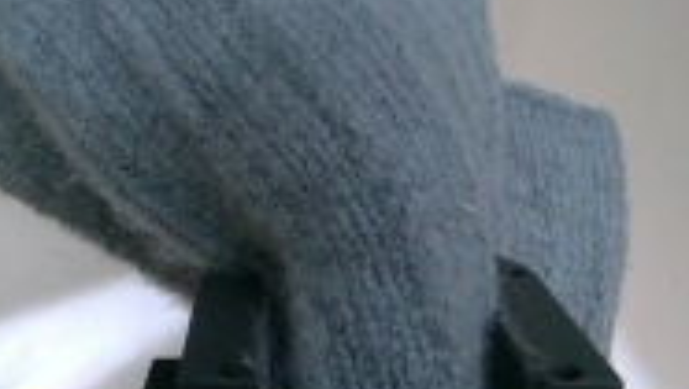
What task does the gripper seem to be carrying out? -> Holding or picking up a knitted item
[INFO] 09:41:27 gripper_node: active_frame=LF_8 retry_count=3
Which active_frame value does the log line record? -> LF_8
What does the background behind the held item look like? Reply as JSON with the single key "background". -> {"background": "plain, pale and blurry"}
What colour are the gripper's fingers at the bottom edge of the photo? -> Black
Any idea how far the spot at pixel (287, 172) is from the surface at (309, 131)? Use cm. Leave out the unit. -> 0.5
